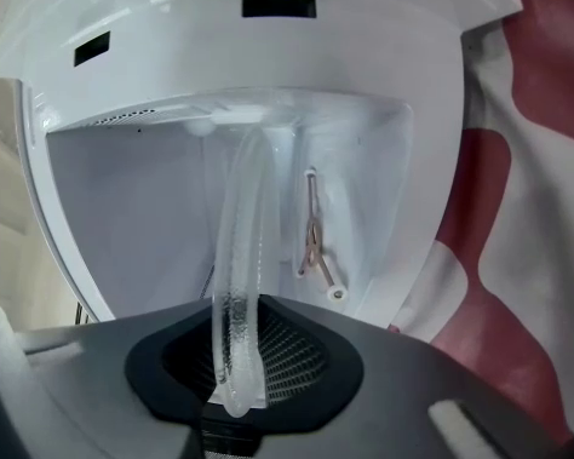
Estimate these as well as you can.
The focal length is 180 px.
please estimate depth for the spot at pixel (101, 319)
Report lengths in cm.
roughly 10.1 cm
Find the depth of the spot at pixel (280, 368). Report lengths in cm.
roughly 8.5 cm
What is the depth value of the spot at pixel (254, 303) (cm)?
roughly 9.8 cm
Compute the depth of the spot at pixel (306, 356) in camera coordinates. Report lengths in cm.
roughly 7.3 cm
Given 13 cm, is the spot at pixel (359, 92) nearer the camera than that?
yes
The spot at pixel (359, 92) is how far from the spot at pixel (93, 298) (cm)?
roughly 19.9 cm
